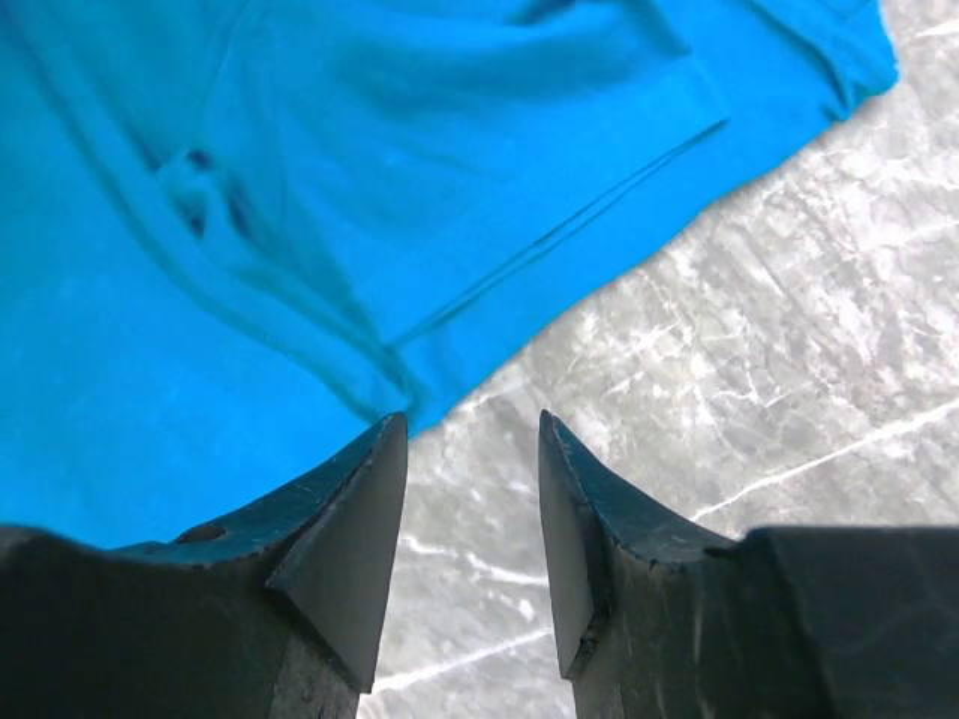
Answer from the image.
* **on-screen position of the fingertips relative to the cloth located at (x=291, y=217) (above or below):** below
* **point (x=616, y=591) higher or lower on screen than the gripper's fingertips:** lower
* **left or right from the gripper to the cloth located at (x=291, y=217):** left
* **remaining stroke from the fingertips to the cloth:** 0.077 m
